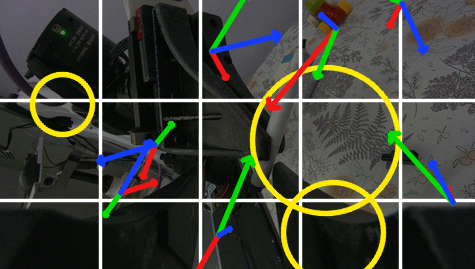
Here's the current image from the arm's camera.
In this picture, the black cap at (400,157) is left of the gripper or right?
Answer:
Right.
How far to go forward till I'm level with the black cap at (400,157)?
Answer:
0.067 m.
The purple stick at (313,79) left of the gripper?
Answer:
No.
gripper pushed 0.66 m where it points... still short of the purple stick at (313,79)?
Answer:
No.
